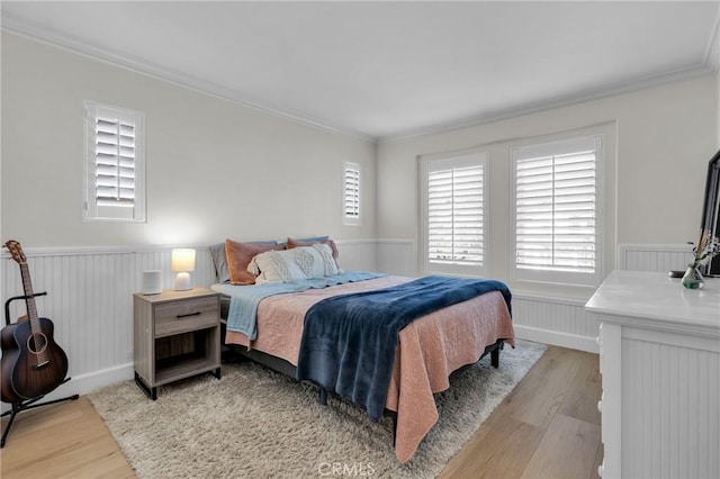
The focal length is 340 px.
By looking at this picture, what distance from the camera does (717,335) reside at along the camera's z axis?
1.05 metres

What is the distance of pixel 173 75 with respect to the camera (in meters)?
2.99

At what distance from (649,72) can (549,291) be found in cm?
221

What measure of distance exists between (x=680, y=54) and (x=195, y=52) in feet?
12.4

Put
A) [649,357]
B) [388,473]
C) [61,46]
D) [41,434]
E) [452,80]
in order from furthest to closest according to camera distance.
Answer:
1. [452,80]
2. [61,46]
3. [41,434]
4. [388,473]
5. [649,357]

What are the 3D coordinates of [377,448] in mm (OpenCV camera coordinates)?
(97, 1161, 1897)

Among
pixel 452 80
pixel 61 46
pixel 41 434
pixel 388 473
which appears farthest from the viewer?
pixel 452 80

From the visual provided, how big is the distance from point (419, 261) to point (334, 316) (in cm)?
286

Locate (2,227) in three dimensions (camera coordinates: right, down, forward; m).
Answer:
(-2.35, -0.08, 2.24)

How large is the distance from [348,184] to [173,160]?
2348mm

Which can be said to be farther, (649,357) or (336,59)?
(336,59)

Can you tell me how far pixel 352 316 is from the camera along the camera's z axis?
2.05 metres

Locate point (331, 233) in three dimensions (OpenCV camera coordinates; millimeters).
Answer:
(-383, -83, 4555)

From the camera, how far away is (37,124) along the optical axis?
2373mm

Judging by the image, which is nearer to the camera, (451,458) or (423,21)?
(451,458)

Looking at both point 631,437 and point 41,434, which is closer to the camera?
point 631,437

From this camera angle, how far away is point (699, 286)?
1571 millimetres

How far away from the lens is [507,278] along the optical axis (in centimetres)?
402

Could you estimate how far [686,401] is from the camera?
1.12m

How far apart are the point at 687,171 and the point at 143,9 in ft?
14.2

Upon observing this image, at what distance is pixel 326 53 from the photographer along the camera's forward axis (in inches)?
104

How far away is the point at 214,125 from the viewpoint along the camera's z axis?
3.33m

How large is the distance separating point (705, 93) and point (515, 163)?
1579 millimetres
